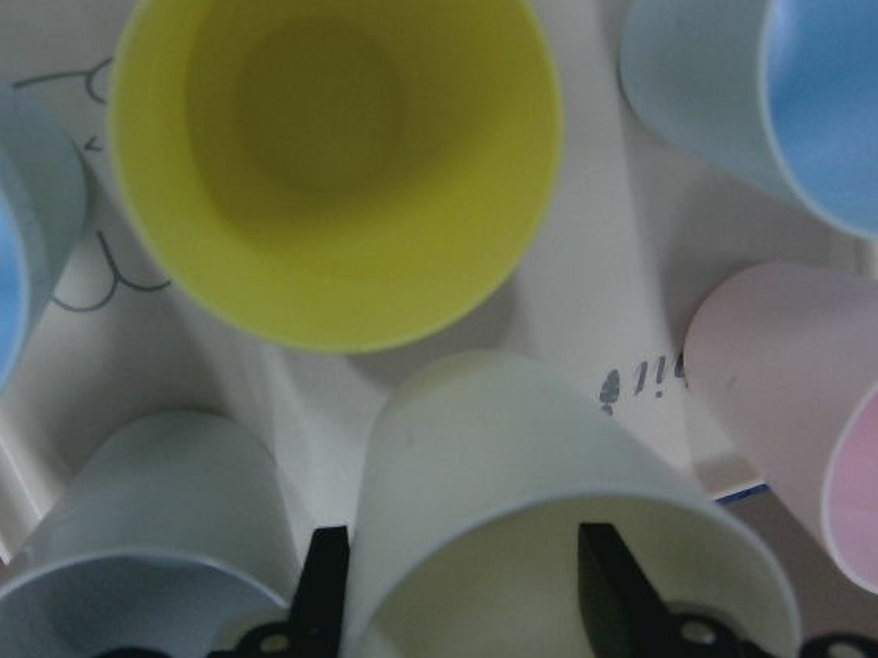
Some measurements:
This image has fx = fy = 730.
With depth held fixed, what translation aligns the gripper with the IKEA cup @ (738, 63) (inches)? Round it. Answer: 2 inches right and 4 inches up should do it.
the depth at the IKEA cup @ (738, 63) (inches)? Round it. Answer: About 5 inches.
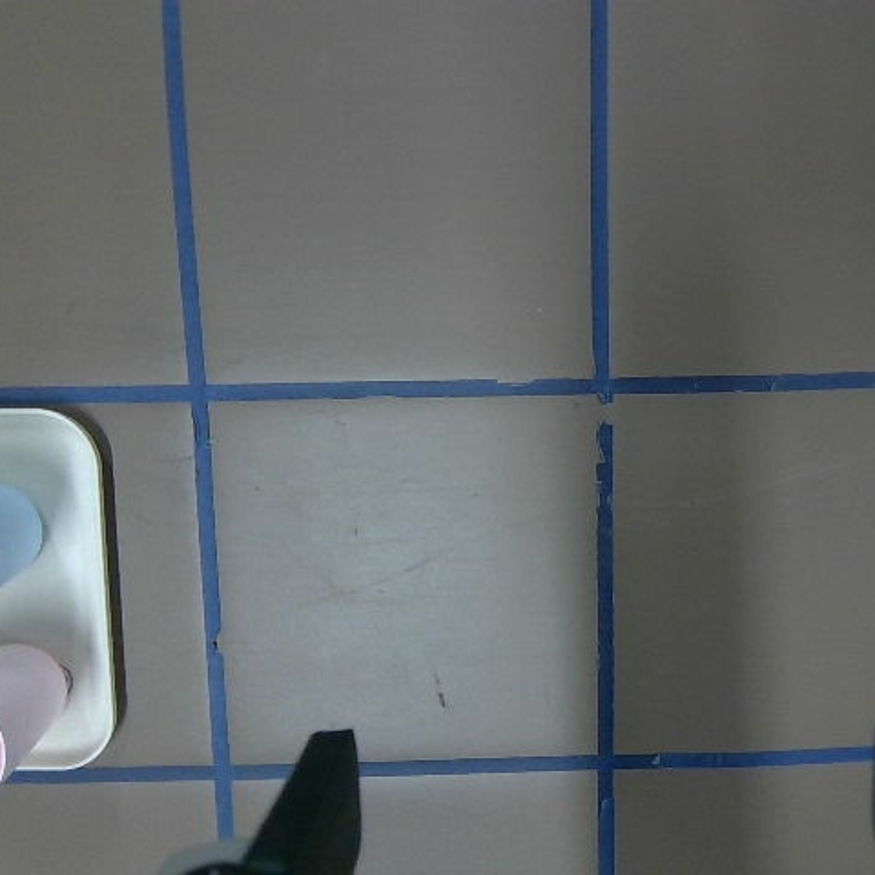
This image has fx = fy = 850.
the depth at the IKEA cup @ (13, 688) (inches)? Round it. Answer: About 18 inches.
